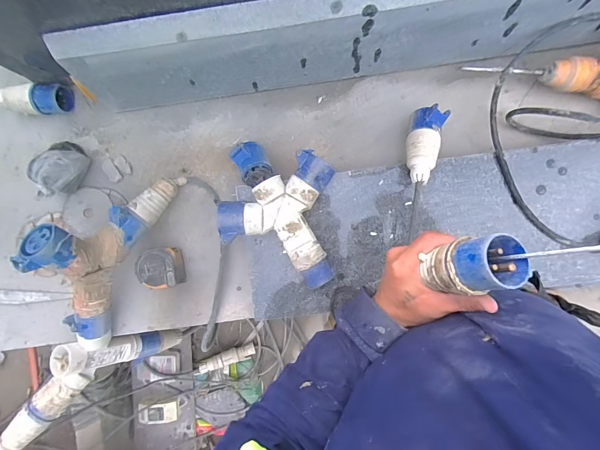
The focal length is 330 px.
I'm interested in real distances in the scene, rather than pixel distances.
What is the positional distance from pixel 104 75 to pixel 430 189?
0.504 metres

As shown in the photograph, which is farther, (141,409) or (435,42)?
(141,409)

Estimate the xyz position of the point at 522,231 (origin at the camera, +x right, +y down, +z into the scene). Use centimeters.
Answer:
(34.4, 1.0, 51.7)

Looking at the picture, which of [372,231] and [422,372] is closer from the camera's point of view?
[422,372]

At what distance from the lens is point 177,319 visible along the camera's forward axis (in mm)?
573

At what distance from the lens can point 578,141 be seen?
0.504 m

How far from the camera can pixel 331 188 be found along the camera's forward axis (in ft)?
1.711

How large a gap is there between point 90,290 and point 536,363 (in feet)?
1.757

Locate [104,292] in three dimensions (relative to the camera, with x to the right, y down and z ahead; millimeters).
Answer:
(-300, 103, 505)

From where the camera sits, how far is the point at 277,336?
127.4 cm

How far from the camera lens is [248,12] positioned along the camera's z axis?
0.403m

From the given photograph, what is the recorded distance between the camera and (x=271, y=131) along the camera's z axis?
0.555 metres

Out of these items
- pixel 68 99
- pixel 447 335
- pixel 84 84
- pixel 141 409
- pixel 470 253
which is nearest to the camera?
pixel 470 253

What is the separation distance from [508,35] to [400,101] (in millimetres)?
169

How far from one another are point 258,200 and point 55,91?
0.361m

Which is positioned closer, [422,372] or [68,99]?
[422,372]

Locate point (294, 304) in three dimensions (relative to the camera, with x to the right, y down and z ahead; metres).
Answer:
(-0.010, 0.127, 0.534)

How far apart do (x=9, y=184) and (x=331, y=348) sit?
59.0 cm

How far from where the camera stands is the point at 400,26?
0.444 metres

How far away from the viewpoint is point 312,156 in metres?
0.477

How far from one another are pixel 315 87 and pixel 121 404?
1305mm

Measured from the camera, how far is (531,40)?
0.492 metres

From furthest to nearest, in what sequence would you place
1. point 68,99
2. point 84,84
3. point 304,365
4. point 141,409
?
point 141,409 > point 68,99 > point 84,84 > point 304,365
